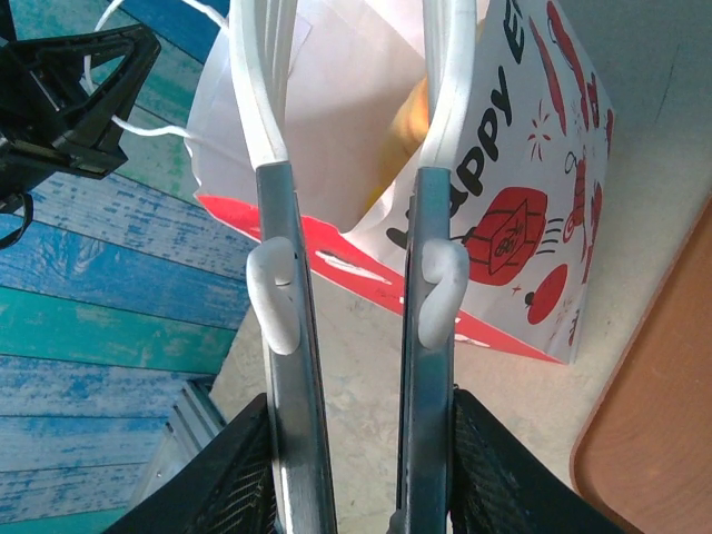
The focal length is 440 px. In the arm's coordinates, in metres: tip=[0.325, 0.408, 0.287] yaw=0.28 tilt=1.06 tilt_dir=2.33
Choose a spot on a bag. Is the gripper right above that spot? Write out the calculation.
Bag: pixel (534, 167)
Where the gripper would land: (362, 413)
Gap right in the image: about 0.012 m
Gap up in the image: about 0.129 m
Image right, in the arm's axes = (cos(yaw), sin(yaw)) = (cos(0.28), sin(0.28)) = (0.961, 0.276)
Image up, in the arm's axes = (-sin(yaw), cos(yaw)) = (-0.276, 0.961)
Move = gap right * image right + gap up * image up = 0.012 * (0.961, 0.276) + 0.129 * (-0.276, 0.961) = (-0.024, 0.127) m
New position = tip + move = (0.325, 0.408) + (-0.024, 0.127) = (0.301, 0.535) m
Length of the move = sqrt((-0.024)^2 + 0.127^2) = 0.129 m
Lined up (within 0.02 m)? 0.129 >= 0.02, so no
